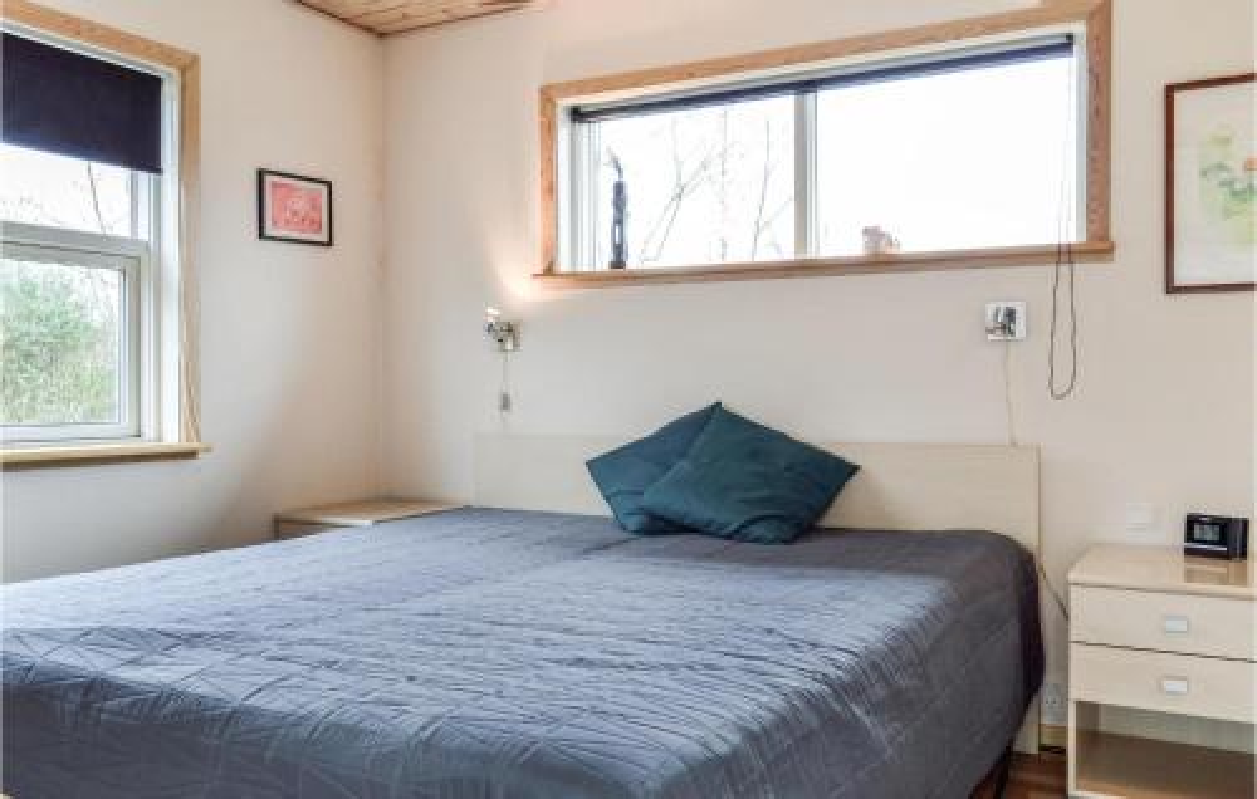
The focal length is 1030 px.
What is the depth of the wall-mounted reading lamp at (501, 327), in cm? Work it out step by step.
Edges: (485, 309), (517, 349)
Physical span ≈ 19.8 cm
Span in the image = √((517 − 485)² + (349 − 309)²) = 51 px
Distance = focal length × physical span ÷ span in the image = 1030 × 19.8 ÷ 51 = 399.9 cm
